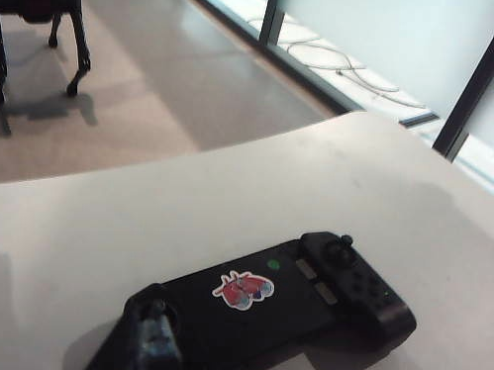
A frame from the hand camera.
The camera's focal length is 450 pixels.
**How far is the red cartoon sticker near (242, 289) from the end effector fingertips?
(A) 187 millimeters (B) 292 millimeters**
B

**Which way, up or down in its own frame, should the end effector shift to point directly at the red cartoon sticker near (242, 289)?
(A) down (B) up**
A

